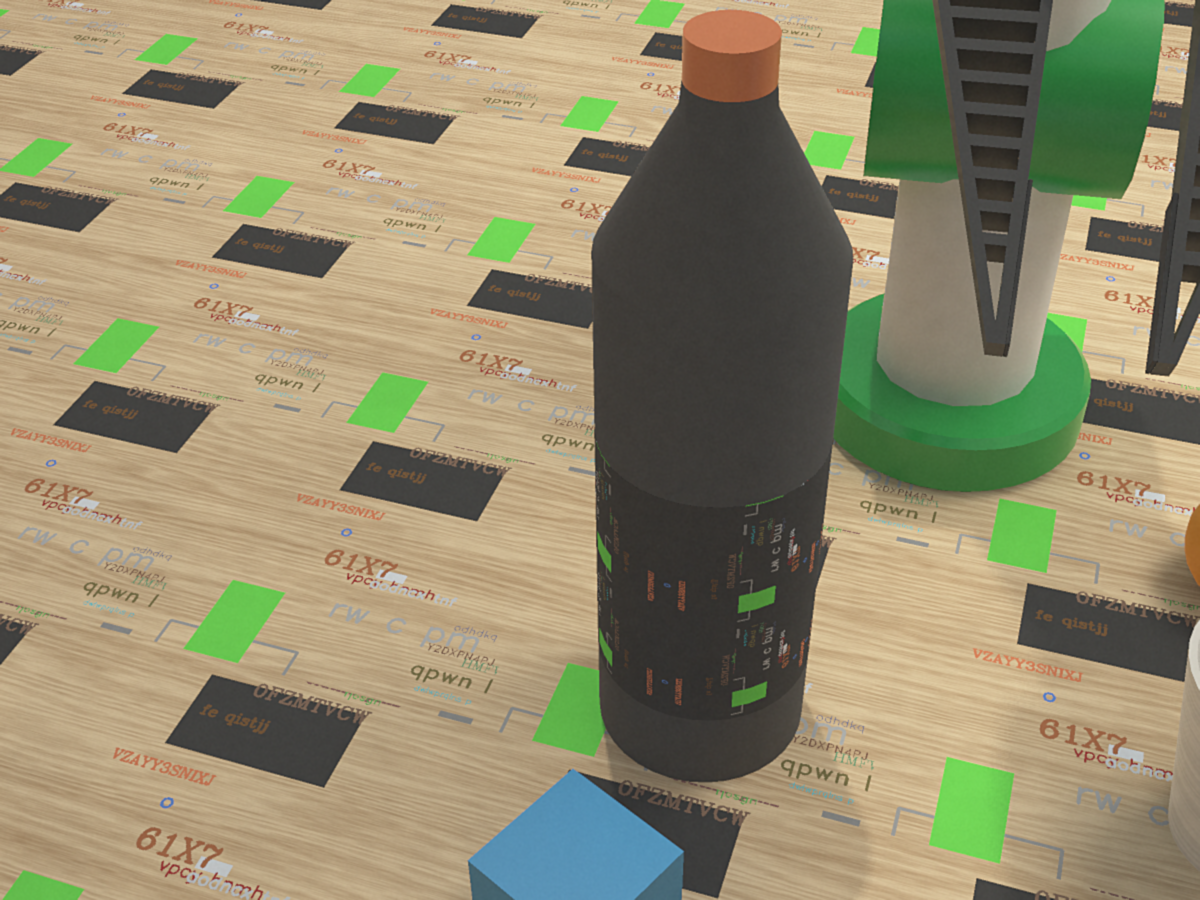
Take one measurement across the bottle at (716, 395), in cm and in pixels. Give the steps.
Physical size ~ 8.5 cm
Opposite edges: (593, 382), (836, 409)
Size in the image = sqrt((836 - 593)**2 + (409 - 382)**2) = 244 px
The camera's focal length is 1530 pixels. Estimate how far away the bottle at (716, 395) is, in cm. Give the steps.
Distance = focal length * physical size / size in the image = 1530 * 8.5 / 244 = 53.3 cm
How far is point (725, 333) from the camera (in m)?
0.48
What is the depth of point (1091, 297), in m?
0.89
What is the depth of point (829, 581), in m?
0.72
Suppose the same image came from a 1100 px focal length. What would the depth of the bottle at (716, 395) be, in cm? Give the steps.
Distance = focal length * physical size / size in the image = 1100 * 8.5 / 244 = 38.3 cm
